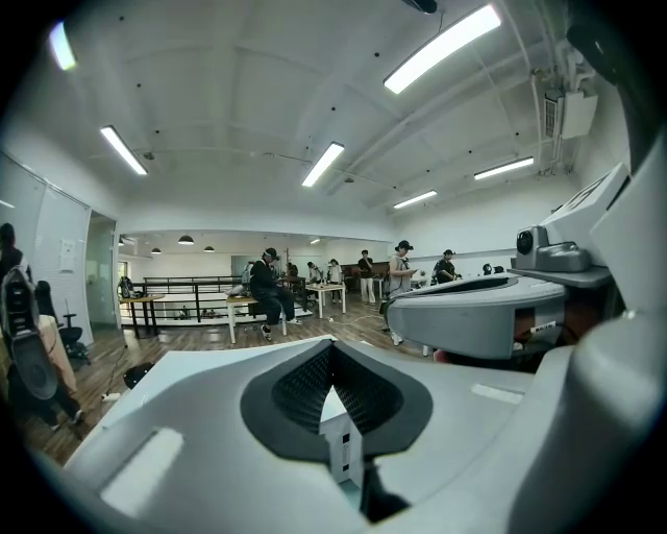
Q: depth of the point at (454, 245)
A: Depth: 395.5cm.
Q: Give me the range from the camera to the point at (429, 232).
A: I'd estimate 458.8cm.
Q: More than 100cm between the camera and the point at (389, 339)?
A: Yes
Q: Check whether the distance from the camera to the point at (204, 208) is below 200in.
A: Yes
